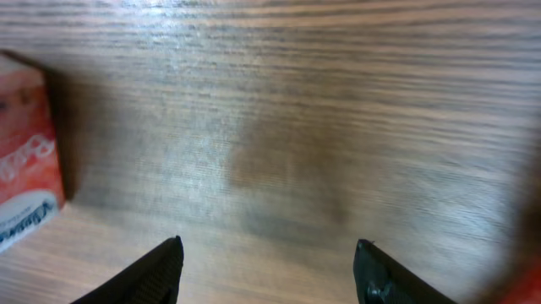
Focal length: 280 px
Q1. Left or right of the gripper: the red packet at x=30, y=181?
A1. Looks like left.

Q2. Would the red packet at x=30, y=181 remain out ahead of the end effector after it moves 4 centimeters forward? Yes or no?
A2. no

